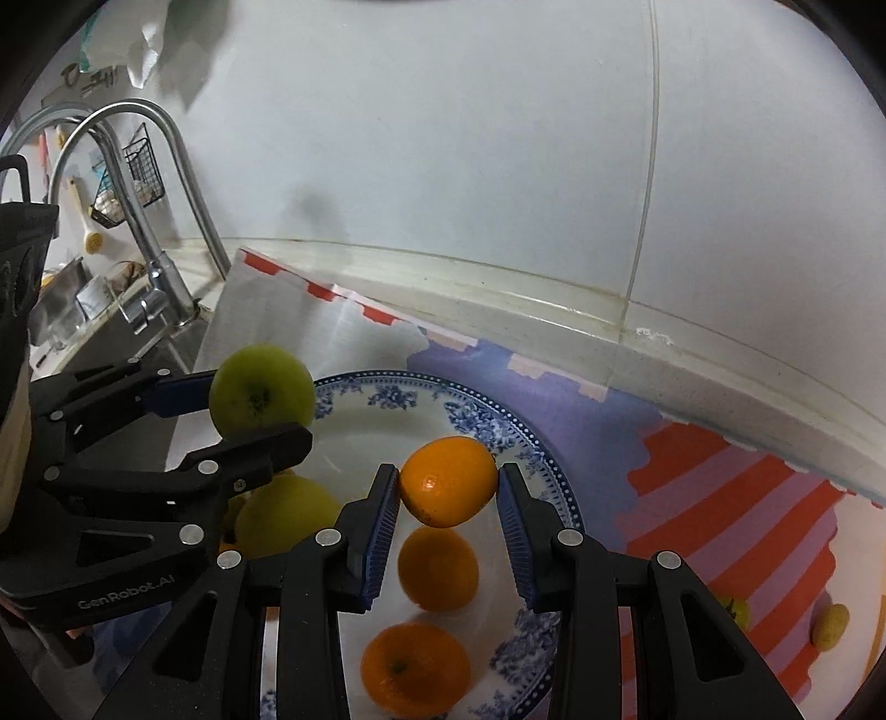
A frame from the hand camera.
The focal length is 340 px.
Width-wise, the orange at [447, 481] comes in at 33 millimeters.
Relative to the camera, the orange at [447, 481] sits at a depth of 104 millimeters.
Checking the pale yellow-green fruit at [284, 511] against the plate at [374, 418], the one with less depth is the pale yellow-green fruit.
